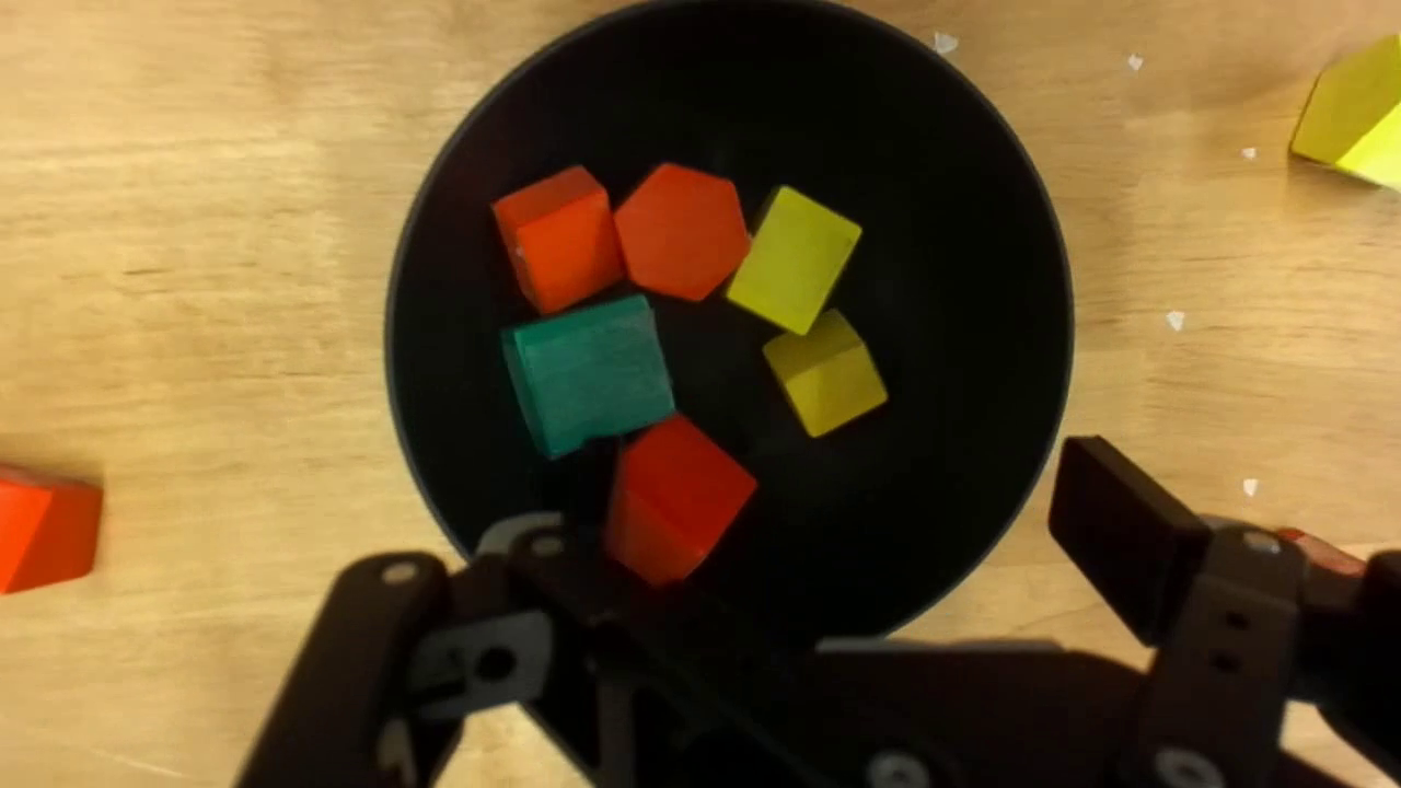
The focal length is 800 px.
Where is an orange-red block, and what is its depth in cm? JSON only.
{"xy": [48, 534], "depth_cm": 23.6}
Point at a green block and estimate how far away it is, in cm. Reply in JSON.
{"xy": [598, 372], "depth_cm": 22.9}
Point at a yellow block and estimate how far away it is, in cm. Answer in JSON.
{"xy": [1355, 120], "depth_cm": 24.3}
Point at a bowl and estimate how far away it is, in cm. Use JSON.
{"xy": [969, 328], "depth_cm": 22.7}
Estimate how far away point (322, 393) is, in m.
0.257
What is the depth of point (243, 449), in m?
0.258
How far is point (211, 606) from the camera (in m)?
0.267
